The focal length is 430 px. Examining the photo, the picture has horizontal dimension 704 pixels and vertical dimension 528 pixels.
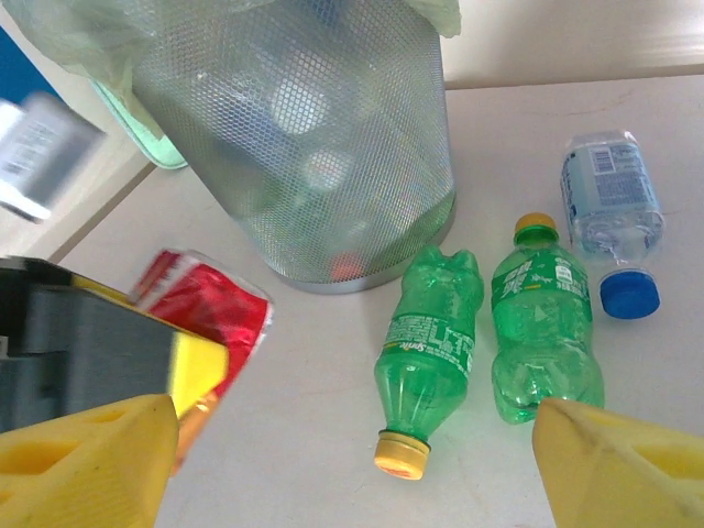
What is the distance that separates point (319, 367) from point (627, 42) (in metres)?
0.50

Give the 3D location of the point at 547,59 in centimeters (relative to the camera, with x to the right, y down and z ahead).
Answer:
(24.7, -25.5, 53.5)

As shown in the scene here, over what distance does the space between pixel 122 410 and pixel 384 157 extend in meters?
0.24

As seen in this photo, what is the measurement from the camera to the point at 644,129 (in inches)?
16.64

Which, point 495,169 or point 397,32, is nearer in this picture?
point 397,32

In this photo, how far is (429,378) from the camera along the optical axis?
0.26 m

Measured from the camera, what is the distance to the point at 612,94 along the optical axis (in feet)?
1.56

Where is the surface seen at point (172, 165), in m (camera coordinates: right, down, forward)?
(-0.272, -0.151, 0.658)

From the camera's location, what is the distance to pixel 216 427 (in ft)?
1.13

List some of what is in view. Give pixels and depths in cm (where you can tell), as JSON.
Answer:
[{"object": "blue cap", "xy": [629, 295], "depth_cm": 27.5}, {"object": "red-labelled plastic bottle", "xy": [209, 319], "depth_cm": 19.0}, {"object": "round mesh bucket", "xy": [308, 143]}]

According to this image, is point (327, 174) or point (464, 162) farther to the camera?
point (464, 162)

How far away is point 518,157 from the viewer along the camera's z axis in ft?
1.48

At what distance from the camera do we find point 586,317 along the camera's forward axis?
26.2 cm

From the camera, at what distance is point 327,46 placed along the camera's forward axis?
0.23 meters

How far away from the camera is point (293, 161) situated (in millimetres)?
270

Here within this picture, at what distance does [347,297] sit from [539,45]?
15.91 inches

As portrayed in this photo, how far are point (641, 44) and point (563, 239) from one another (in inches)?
11.62

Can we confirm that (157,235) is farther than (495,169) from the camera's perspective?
Yes
